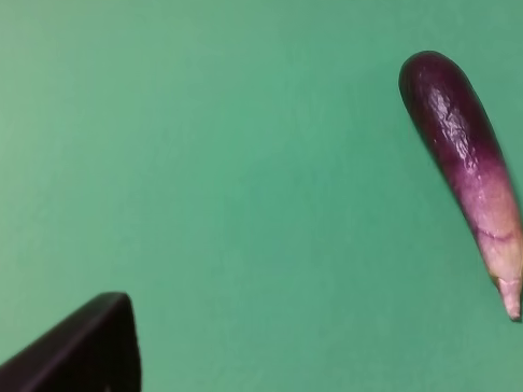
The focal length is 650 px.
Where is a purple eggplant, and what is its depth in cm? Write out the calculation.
Position in the image: (444, 109)
Edge pixels: (454, 193), (506, 167)
Size in pixels = √((506 − 454)² + (193 − 167)²) = 58 px
Actual size ≈ 2.8 cm
Distance = focal length × actual size / size in pixels = 650 × 2.8 / 58 = 31.4 cm
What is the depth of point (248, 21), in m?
0.430
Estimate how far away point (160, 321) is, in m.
0.312
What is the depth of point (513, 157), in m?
0.364
